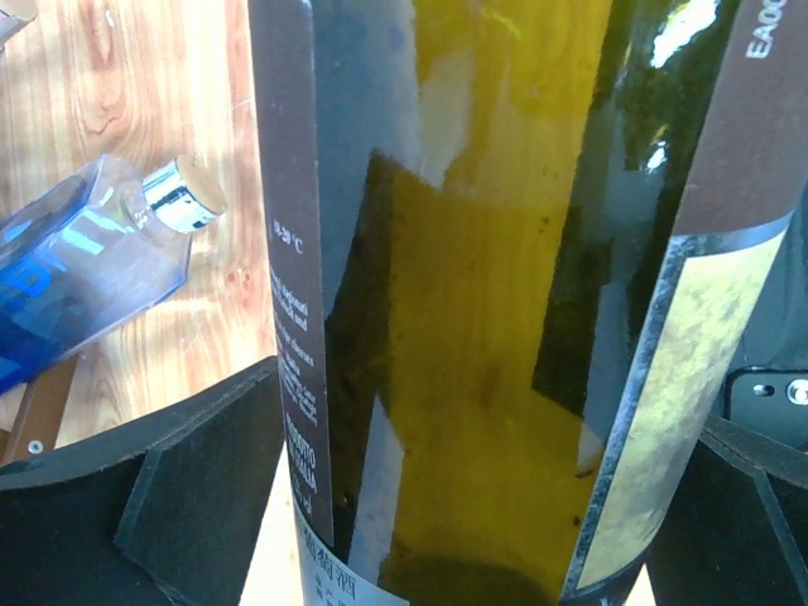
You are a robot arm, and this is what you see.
To help a person at the camera spot the blue-tinted bottle at (80, 261), should I tell them it's left or right of the wine bottle at (538, 157)?
Left
Panning which way, left or right, would be a mistake if you want the blue-tinted bottle at (80, 261) centred in the shot?
Right
If someone looks at a mirrored copy of this photo, which side, right or left, should they search for the wine bottle at (538, 157)?
Left
